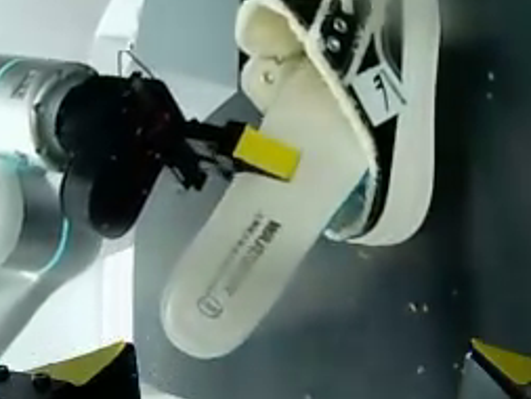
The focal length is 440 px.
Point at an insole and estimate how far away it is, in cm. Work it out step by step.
Location: (242, 259)
Endpoints: (225, 195), (314, 242)
Apparent size = sqrt((314 - 225)^2 + (242 - 195)^2) = 101 px
True size ≈ 6.3 cm
Depth = focal length * true size / apparent size = 440 * 6.3 / 101 = 27.4 cm
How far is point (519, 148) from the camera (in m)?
0.242
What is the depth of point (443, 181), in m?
0.285
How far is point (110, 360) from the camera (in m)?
0.095
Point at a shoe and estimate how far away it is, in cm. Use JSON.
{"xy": [364, 11], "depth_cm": 27.9}
